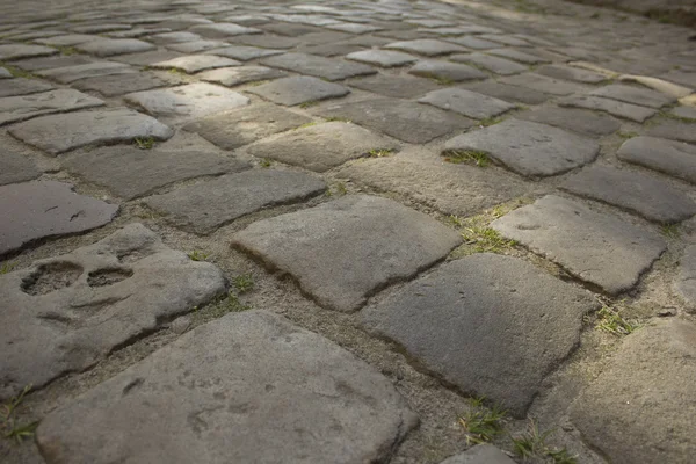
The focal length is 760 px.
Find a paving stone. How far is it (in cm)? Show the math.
Position in the image: (348, 246)
Edges: (234, 246), (459, 241)
Size in the image = √((459 - 234)² + (246 - 241)²) = 225 px
True size ≈ 20.0 cm
Depth = focal length × true size / size in the image = 760 × 20.0 / 225 = 67.6 cm
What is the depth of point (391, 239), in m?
0.685
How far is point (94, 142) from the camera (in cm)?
86.3
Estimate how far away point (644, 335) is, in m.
0.598
